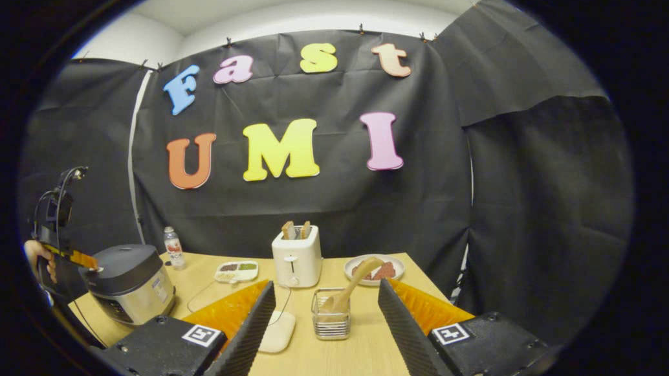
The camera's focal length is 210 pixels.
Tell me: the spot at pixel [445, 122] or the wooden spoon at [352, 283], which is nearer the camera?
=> The wooden spoon at [352, 283]
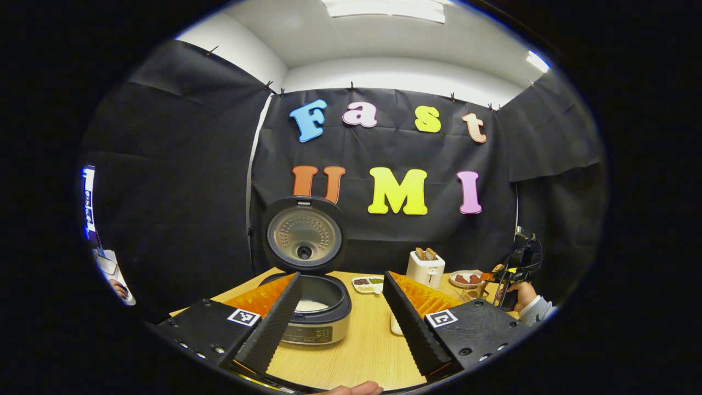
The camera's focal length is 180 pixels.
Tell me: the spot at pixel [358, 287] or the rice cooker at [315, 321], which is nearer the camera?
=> The rice cooker at [315, 321]
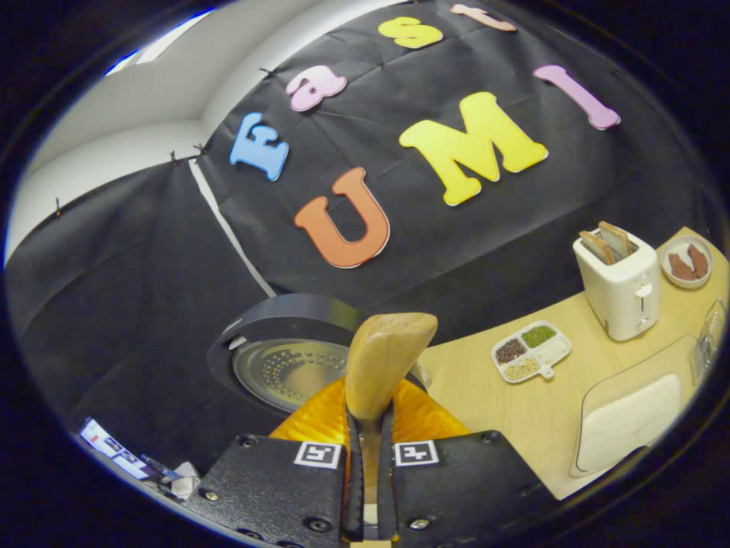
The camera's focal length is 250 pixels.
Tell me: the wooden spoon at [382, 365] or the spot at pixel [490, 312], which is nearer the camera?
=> The wooden spoon at [382, 365]
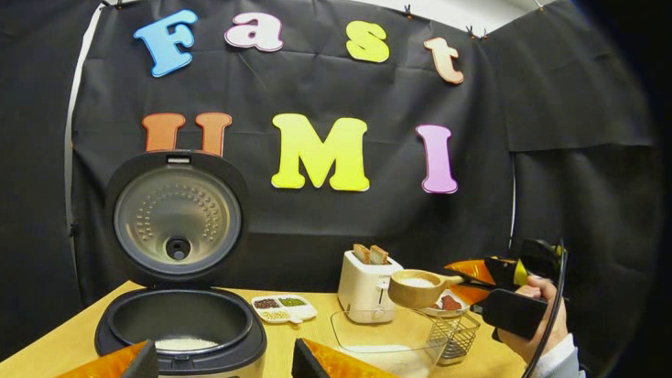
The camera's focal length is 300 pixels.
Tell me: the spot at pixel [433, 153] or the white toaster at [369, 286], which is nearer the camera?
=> The white toaster at [369, 286]
